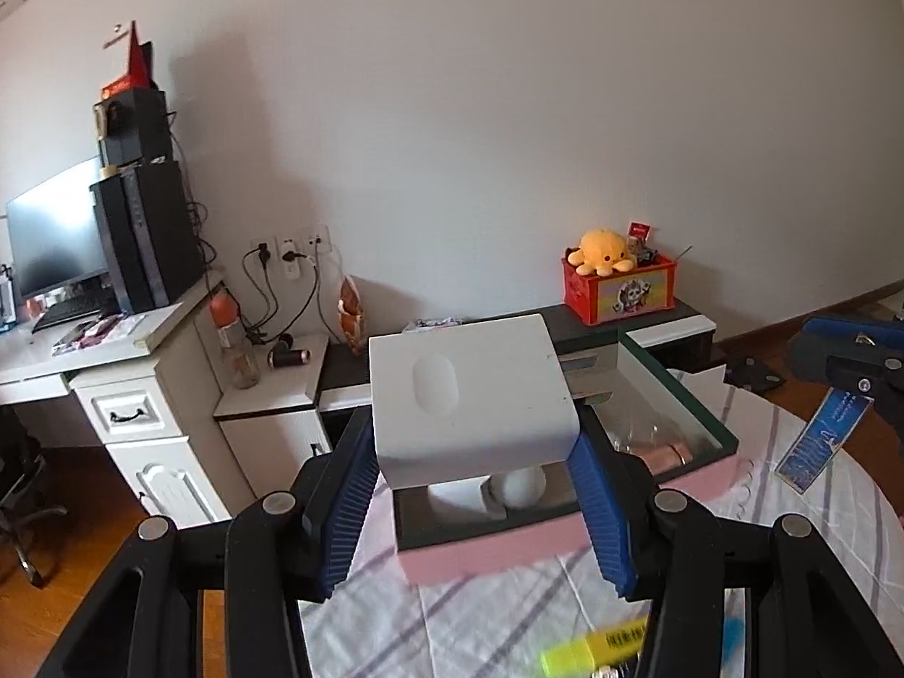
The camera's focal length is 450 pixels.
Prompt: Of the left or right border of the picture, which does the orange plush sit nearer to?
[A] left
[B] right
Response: [B]

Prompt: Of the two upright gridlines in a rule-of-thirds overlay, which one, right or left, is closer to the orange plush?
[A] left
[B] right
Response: [B]

